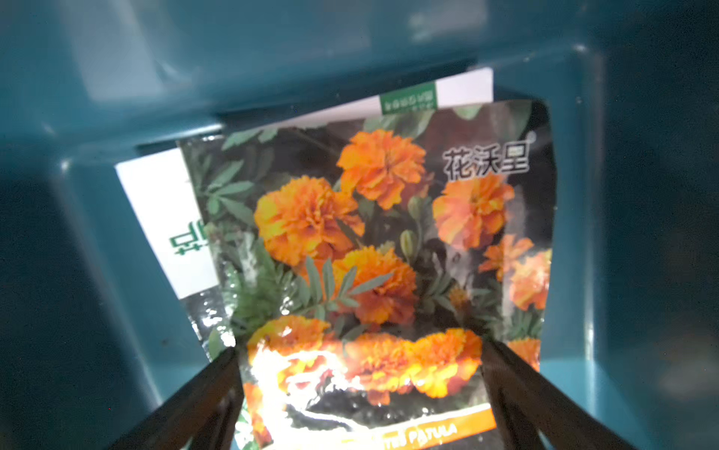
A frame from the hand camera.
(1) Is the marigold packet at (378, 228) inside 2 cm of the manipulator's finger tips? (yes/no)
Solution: No.
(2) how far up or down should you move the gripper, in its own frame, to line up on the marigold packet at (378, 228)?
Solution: Up 4.9 cm.
